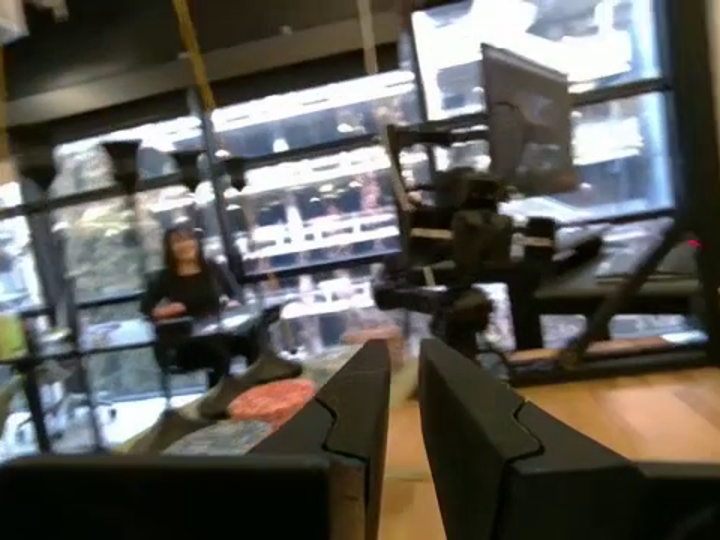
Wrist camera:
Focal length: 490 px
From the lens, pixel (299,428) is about 0.06 meters away.
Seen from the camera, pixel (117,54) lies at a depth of 3.13 meters.
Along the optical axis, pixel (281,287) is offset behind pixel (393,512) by 3.07 meters.
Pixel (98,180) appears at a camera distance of 3.51 meters.
